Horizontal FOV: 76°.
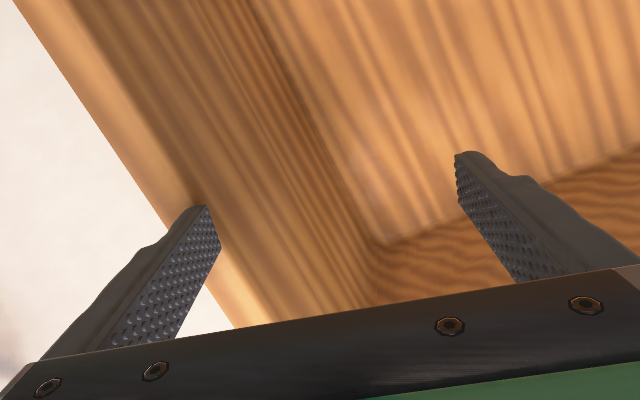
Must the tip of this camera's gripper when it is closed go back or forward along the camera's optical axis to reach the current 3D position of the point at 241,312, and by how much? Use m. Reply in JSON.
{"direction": "forward", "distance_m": 0.024}

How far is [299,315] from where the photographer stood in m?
0.239

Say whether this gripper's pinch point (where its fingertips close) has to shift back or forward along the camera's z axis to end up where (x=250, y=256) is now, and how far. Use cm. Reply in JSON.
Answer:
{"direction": "forward", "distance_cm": 2.8}

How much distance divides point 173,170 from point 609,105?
14.65 inches

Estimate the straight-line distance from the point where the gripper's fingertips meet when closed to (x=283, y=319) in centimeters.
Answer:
7.6

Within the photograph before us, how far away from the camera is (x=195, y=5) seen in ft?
0.834

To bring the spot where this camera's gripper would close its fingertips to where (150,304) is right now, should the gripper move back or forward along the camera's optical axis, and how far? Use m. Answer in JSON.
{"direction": "back", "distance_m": 0.058}

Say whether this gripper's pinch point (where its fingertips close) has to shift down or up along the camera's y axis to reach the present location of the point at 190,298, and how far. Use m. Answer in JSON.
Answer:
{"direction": "down", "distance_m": 0.035}

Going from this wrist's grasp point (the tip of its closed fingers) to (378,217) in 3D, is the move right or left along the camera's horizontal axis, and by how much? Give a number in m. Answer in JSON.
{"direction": "right", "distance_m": 0.054}

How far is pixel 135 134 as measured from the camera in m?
0.177

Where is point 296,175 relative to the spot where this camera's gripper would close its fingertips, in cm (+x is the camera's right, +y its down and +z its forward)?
(-2.3, -2.0, 12.1)

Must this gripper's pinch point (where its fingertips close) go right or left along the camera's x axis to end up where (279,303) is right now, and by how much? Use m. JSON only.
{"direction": "left", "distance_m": 0.027}

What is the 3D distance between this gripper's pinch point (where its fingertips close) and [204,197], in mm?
61

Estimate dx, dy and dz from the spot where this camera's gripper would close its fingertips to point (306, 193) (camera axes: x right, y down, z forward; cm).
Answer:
(-1.5, -0.7, 12.7)

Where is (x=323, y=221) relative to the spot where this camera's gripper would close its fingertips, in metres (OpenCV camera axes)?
(-0.002, 0.015, 0.139)

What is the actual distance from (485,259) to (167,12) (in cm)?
29.6

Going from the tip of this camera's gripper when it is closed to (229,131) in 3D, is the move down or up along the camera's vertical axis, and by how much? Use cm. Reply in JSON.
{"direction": "up", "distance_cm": 4.2}

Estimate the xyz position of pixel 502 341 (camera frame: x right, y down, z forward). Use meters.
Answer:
(0.027, 0.021, 0.060)

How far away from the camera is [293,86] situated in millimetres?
368

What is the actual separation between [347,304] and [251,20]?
0.781 feet
